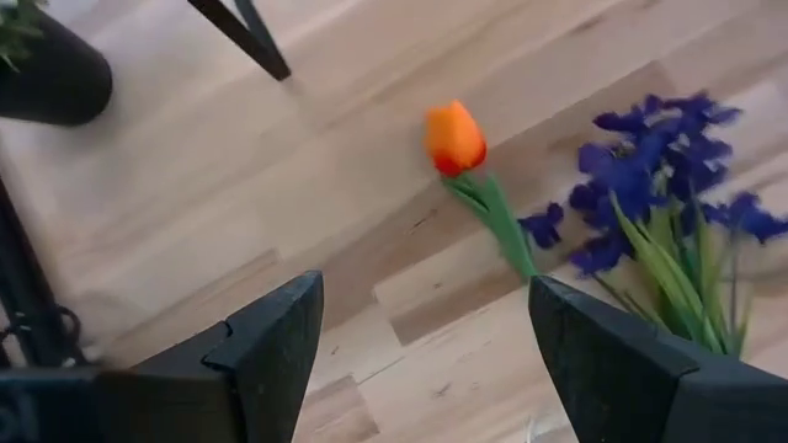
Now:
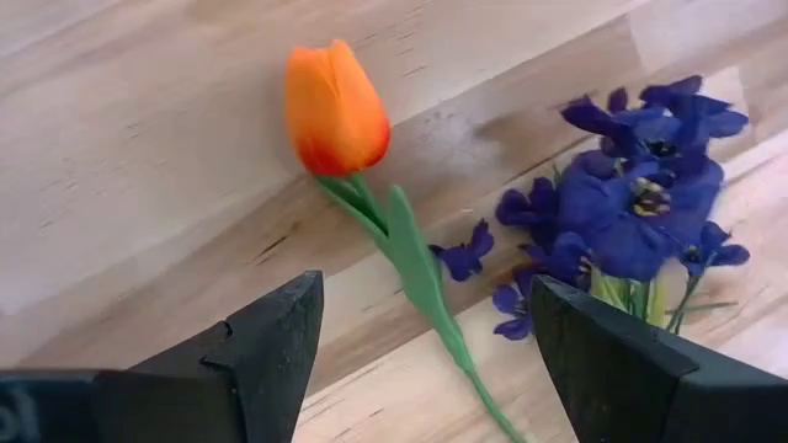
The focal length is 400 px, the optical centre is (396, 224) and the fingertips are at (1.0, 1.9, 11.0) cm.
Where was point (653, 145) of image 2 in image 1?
[667, 135]
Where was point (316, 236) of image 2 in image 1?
[446, 217]
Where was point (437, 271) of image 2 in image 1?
[525, 239]
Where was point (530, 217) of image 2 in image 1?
[594, 201]
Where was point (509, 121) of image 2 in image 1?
[574, 139]
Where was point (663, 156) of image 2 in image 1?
[676, 142]
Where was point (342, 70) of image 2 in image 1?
[456, 115]
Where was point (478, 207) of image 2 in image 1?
[555, 196]
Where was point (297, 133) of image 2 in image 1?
[433, 151]
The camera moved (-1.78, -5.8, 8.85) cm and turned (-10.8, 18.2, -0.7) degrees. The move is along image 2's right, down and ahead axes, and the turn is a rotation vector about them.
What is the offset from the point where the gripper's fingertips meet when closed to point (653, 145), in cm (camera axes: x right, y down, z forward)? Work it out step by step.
Same point in image 1: (667, 135)
Lens distortion: small
Corrected for the turn = (667, 135) rotated by (10.8, -18.2, 0.7) degrees = (521, 73)
Parallax in x = 521 - 653 = -132 px
Pixels from centre = 521 - 396 = 125 px
Depth = (focal length * move right - pixels from centre * move ahead) / parallax = (400 * (-1.78) - 125 * 8.85) / (-132) = (-712 - 1106.25) / (-132) = -1818.25 / (-132) = 13.8 cm
Right of the camera: about 9.0 cm
Down from the camera: about -2.8 cm
Offset = (right, down, depth) - fingertips = (9.0, -2.8, 13.8) - (1.0, 1.9, 11.0) = (8.0, -4.7, 2.8) cm
Would the fingertips close on that exact spot? no
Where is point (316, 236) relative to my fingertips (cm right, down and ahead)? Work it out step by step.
Same point in image 1: (446, 217)
Lens distortion: small
Corrected for the turn = (446, 217) rotated by (10.8, -18.2, 0.7) degrees = (318, 139)
Parallax in y = 139 - 236 = -97 px
Pixels from centre = 139 - 224 = -85 px
Depth = (focal length * move down - pixels from centre * move ahead) / parallax = (400 * (-5.8) - (-85) * 8.85) / (-97) = (-2320 - (-752.25)) / (-97) = -1567.75 / (-97) = 16.2 cm
Right of the camera = (x - centre x) * depth / focal length = (316 - 396) * 16.2 / 400 = -3.2 cm
Down from the camera = (y - centre y) * depth / focal length = (236 - 224) * 16.2 / 400 = 0.5 cm
Offset = (right, down, depth) - fingertips = (-3.2, 0.5, 16.2) - (1.0, 1.9, 11.0) = (-4.2, -1.4, 5.2) cm
Would the fingertips close on that exact spot? no
